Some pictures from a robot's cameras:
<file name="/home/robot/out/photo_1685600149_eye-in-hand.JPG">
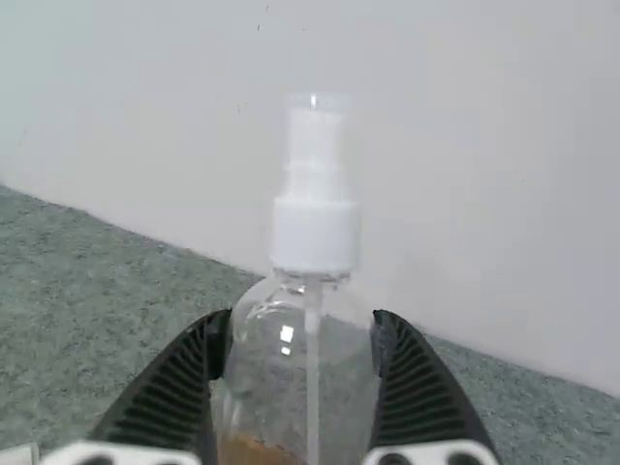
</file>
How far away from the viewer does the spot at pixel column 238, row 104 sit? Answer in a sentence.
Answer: The scene depth at the spot at pixel column 238, row 104 is 31.2 cm.
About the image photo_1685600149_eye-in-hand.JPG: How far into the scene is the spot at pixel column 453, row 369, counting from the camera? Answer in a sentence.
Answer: The scene depth at the spot at pixel column 453, row 369 is 31.3 cm.
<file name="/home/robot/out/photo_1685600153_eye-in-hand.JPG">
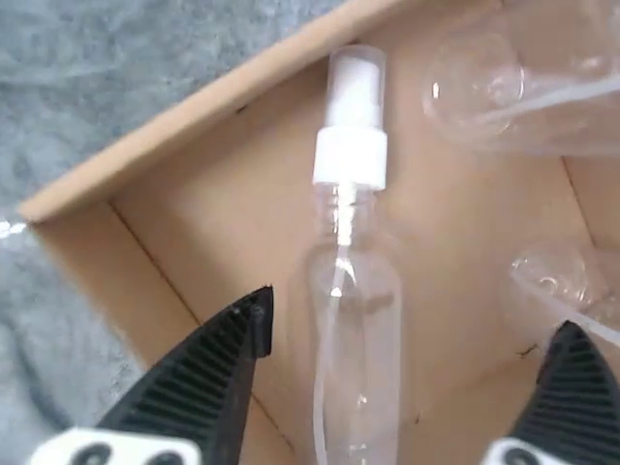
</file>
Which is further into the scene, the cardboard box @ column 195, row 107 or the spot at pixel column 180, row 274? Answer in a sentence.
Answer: Between the spot at pixel column 180, row 274 and the cardboard box @ column 195, row 107, the one that lies farther from the camera is the spot at pixel column 180, row 274.
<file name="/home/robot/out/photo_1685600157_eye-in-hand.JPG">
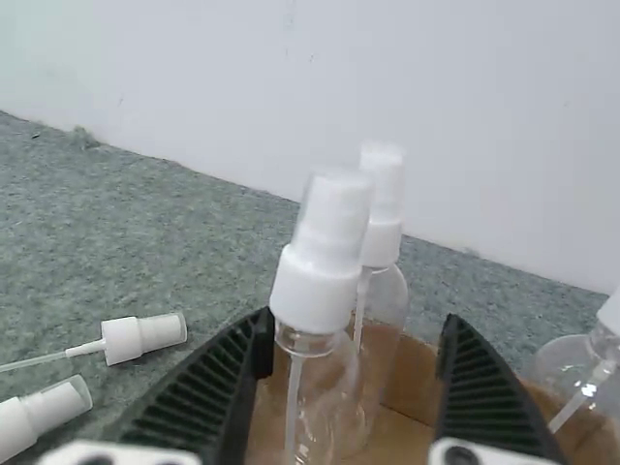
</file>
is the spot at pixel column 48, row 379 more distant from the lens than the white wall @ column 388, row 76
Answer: No
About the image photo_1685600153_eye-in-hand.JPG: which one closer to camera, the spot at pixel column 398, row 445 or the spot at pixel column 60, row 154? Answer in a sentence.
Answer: Between the spot at pixel column 398, row 445 and the spot at pixel column 60, row 154, the one closer to the camera is the spot at pixel column 60, row 154.
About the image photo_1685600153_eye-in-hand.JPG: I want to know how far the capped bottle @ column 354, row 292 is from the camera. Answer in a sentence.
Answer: From the lens, the capped bottle @ column 354, row 292 is about 16.9 cm away.
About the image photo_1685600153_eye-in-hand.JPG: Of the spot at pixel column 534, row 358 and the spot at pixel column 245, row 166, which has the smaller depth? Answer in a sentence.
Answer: For the spot at pixel column 534, row 358 versus the spot at pixel column 245, row 166, closer to the camera is the spot at pixel column 245, row 166.
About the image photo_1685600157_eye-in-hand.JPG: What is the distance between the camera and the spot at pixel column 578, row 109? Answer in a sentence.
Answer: The picture puts the spot at pixel column 578, row 109 at a depth of 30.3 cm.
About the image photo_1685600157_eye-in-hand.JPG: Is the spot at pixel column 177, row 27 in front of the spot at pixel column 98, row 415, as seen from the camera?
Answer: No
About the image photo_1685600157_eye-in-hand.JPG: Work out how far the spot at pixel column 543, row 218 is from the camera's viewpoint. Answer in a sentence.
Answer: The estimated depth of the spot at pixel column 543, row 218 from the camera is 34.7 cm.
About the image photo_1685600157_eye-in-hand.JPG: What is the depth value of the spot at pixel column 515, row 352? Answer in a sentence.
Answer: The spot at pixel column 515, row 352 lies at roughly 28.3 cm from the camera.
